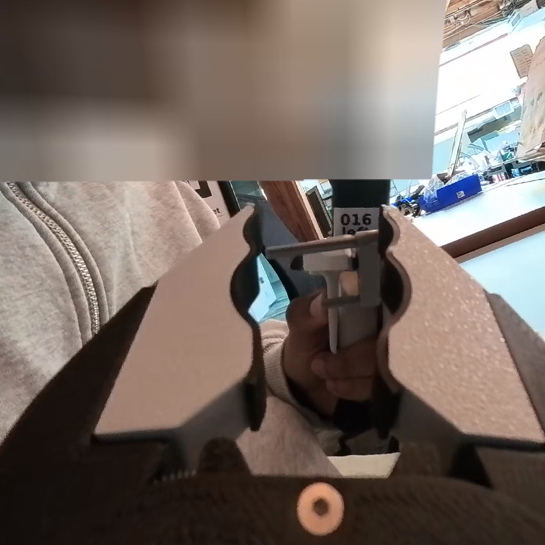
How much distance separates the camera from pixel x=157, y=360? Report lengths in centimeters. 8.0 cm
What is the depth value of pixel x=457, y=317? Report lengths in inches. 3.2 in
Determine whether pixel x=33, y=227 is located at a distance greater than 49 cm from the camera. no
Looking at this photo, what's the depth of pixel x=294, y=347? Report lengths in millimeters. 264 mm
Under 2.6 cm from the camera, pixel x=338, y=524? no
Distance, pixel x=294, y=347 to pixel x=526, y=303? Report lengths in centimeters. 28.8 cm
